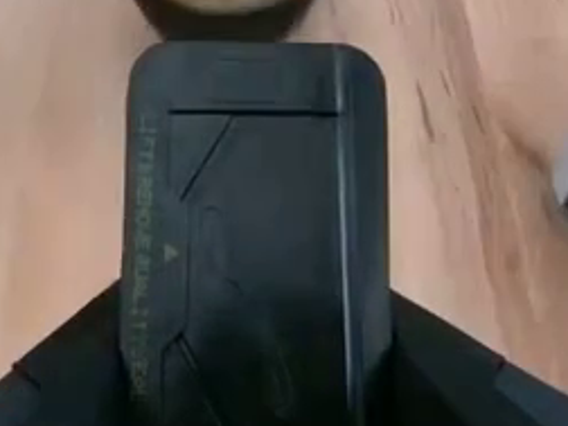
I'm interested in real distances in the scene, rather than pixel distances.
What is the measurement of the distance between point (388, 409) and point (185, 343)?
0.90 inches

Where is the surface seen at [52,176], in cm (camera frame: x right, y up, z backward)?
(-11.1, 1.7, -33.9)

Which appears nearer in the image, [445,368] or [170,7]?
[445,368]

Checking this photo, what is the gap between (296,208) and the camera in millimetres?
83

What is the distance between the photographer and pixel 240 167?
84 mm

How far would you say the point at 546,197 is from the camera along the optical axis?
0.34 meters

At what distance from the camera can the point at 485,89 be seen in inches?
14.72

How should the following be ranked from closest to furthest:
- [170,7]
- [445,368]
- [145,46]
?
[445,368] → [170,7] → [145,46]

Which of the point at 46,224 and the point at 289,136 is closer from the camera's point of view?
the point at 289,136

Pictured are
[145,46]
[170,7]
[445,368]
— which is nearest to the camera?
[445,368]

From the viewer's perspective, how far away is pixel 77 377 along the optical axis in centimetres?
7.0

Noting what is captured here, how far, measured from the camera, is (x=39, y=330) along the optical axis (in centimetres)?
30.3

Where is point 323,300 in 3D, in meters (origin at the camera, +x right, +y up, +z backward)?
(0.004, -0.010, -0.081)

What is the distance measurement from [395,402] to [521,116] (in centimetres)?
31.0

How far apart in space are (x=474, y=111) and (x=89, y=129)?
18.8 centimetres

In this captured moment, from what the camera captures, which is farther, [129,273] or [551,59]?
[551,59]

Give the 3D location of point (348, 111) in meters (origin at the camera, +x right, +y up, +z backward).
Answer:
(0.007, 0.012, -0.087)

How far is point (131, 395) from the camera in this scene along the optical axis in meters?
0.08

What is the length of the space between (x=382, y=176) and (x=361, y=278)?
0.042 feet

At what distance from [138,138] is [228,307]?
0.074 ft

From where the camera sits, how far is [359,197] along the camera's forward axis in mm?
85

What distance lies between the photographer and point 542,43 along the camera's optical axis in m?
0.39
